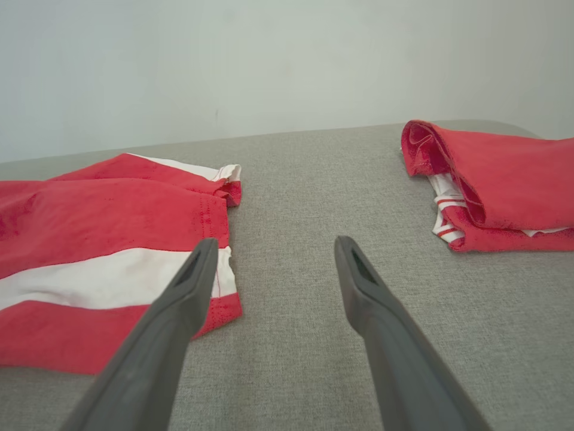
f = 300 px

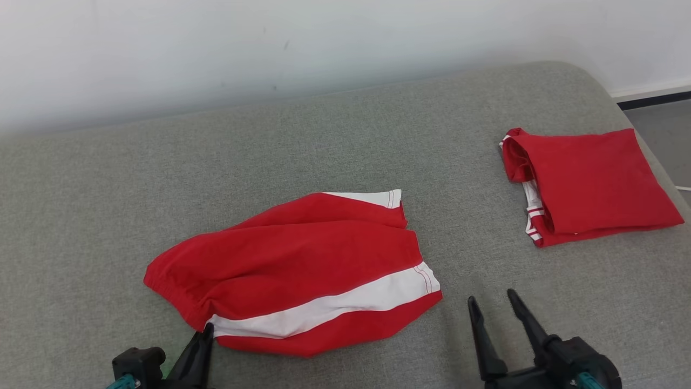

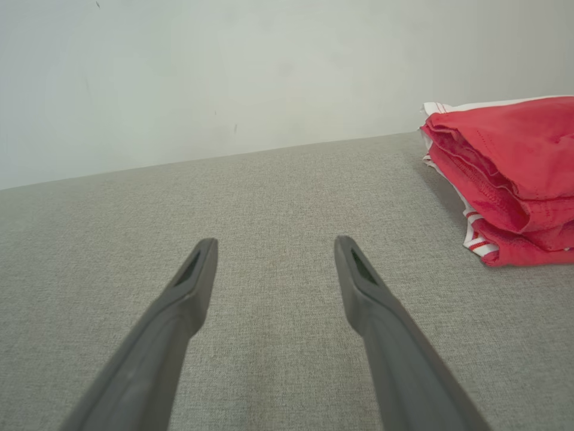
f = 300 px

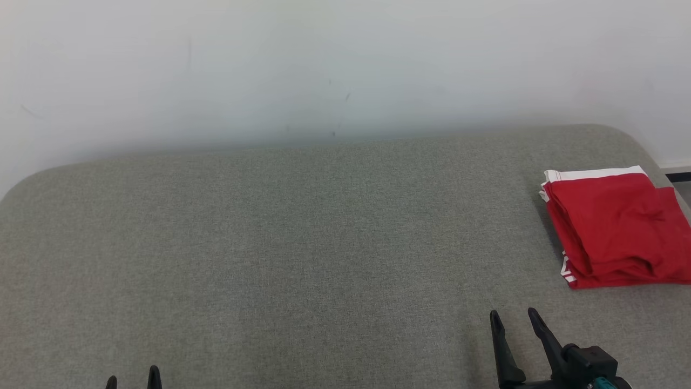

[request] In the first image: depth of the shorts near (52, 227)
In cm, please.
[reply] 19.9 centimeters
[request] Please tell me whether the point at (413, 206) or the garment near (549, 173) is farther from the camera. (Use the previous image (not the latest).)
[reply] The point at (413, 206)
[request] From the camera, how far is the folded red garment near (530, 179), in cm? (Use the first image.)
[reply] 22.3 centimeters
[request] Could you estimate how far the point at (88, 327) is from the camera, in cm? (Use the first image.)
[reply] 16.0 centimeters
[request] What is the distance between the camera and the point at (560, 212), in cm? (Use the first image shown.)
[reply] 19.6 centimeters
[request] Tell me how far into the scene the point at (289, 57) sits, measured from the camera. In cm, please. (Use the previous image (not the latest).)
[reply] 55.0 centimeters
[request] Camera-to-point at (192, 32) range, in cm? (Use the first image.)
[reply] 53.3 centimeters
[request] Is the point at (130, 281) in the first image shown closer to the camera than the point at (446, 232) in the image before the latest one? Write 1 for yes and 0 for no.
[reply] 1
